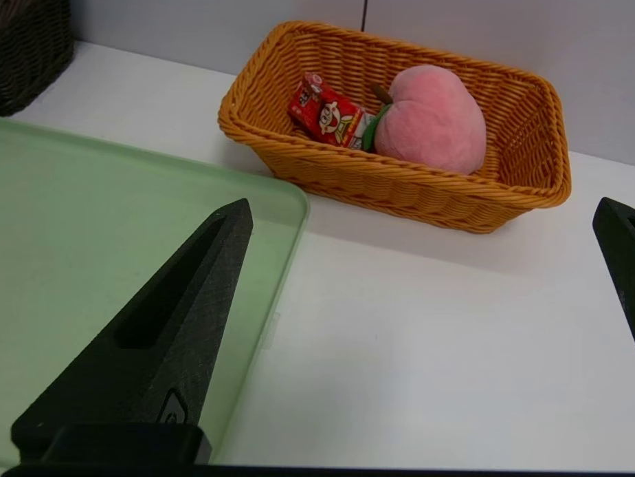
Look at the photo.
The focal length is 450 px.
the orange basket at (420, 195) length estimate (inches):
11.5
